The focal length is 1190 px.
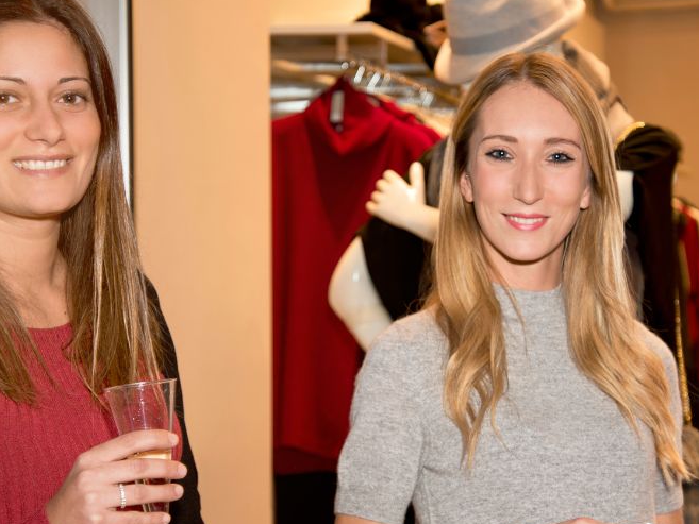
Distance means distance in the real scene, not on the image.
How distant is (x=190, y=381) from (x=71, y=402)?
46.0 inches

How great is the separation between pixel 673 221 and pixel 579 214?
104 centimetres

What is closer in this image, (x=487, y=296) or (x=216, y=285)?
(x=487, y=296)

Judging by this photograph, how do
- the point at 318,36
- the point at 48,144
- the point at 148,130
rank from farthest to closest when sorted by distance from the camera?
the point at 318,36 → the point at 148,130 → the point at 48,144

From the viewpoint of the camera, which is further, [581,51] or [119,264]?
[581,51]

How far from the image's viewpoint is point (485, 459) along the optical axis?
1649mm

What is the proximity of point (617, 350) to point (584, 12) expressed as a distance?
1431mm

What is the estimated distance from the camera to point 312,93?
3.92 meters

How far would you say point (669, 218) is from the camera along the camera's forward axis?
2.68m

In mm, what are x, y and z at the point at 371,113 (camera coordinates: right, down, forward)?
(64, -431, 3475)

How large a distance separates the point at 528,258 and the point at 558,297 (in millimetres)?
112

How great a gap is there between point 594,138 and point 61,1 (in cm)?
81

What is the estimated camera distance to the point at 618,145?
267 centimetres

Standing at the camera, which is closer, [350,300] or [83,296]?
[83,296]

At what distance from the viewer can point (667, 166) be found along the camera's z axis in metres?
2.72

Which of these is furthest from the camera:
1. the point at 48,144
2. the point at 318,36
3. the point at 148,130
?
the point at 318,36

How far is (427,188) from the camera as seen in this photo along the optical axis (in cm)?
293

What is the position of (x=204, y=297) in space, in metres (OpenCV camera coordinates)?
(-0.34, 0.08, 2.80)

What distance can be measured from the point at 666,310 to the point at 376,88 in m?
1.45

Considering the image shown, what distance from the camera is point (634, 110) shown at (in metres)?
3.32

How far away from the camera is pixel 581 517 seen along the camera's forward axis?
1.61 metres

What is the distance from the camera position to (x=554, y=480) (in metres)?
1.65

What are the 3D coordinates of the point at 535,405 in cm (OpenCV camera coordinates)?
(27, 20, 170)
